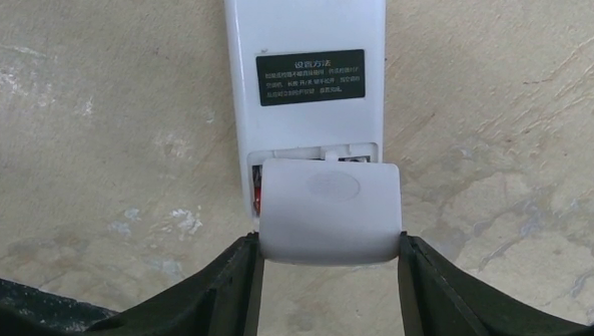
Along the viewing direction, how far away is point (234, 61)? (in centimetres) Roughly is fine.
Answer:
15 centimetres
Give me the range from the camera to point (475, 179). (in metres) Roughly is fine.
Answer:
0.19 metres
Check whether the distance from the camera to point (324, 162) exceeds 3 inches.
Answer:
Yes
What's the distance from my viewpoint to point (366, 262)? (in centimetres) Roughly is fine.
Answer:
15 centimetres
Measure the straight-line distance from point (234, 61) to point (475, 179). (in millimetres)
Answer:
118 millimetres
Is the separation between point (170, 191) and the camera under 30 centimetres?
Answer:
Yes
